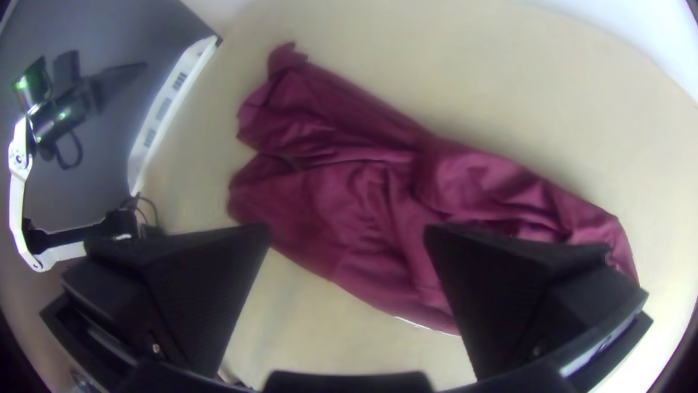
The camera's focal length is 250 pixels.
- Estimate how far the spot at pixel (151,213) lies from the spot at pixel (351,209) in the physical scene.
Options: 45.8 inches | 21.4 inches
- 21.4 inches
- I'm checking: the spot at pixel (151,213) further than 10 inches from the camera?
Options: No | Yes
- Yes
- I need to know: is the spot at pixel (443,176) over 17 inches from the camera?
Options: Yes | No
- No
